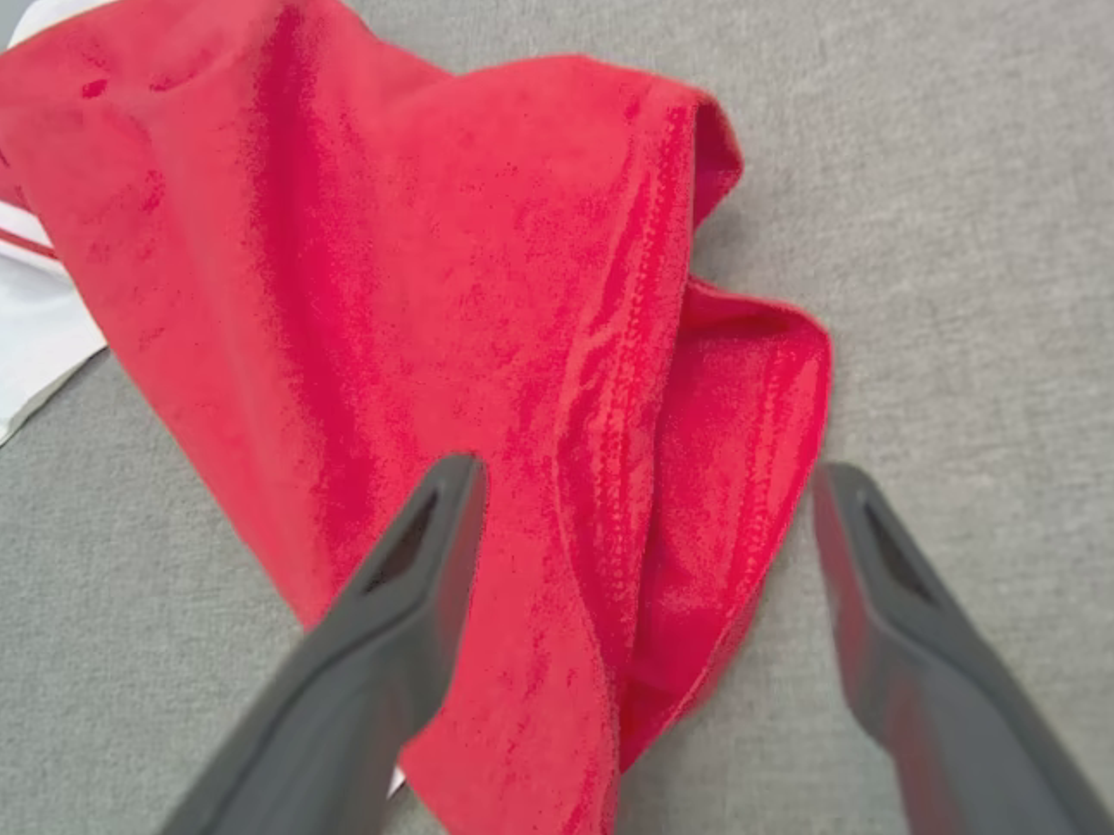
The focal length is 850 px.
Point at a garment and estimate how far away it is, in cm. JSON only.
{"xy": [366, 235], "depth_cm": 21.9}
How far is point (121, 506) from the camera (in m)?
0.253
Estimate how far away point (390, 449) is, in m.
0.210
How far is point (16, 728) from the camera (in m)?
0.240
